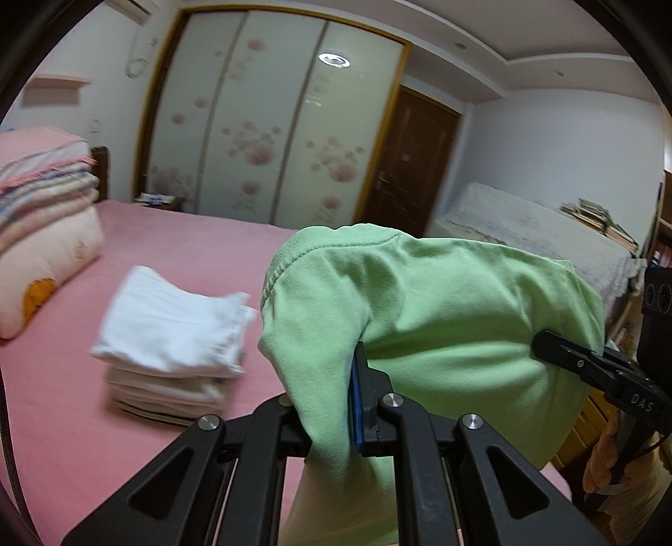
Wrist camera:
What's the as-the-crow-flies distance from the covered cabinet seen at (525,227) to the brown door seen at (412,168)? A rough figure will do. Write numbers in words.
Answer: One hundred eighty-two centimetres
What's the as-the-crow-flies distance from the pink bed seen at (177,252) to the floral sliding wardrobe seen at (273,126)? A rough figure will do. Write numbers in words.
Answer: One hundred forty-two centimetres
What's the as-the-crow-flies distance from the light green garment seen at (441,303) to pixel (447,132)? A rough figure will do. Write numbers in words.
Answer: Three hundred thirty-three centimetres
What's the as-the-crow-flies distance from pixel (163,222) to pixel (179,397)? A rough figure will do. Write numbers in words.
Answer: One hundred twenty-three centimetres
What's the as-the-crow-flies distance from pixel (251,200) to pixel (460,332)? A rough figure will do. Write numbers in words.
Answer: Two hundred twenty centimetres
